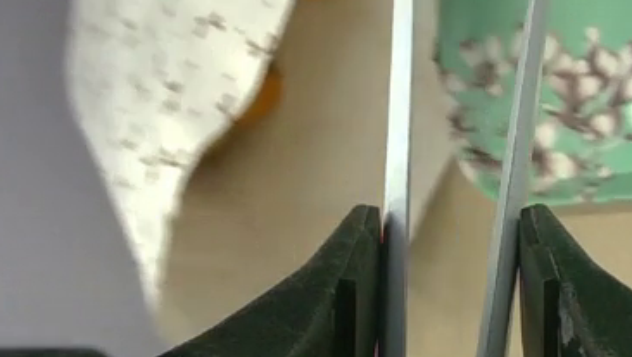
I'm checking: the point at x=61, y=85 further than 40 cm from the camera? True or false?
True.

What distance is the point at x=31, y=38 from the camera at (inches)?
Approx. 29.6 in.

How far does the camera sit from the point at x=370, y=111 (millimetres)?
Approx. 489 mm.

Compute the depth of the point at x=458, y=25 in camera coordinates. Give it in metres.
Approx. 0.401 m.

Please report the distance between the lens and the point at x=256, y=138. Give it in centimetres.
Approx. 62.2 cm.

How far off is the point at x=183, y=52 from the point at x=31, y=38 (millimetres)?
Approx. 418 mm.

